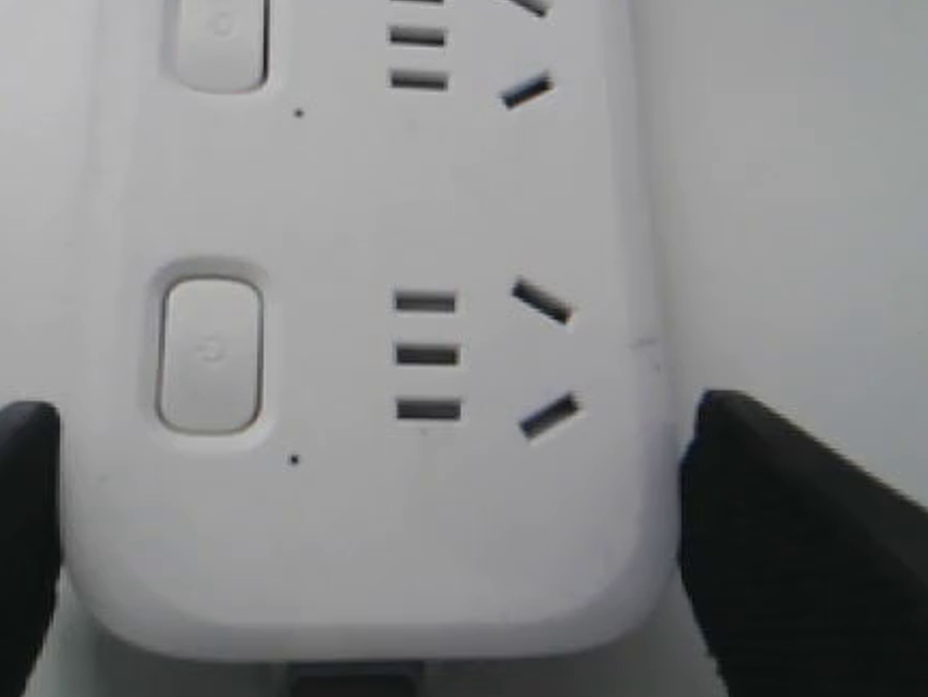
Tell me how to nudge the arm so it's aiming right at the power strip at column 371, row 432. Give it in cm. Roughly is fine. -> 0 to the left and 1 up
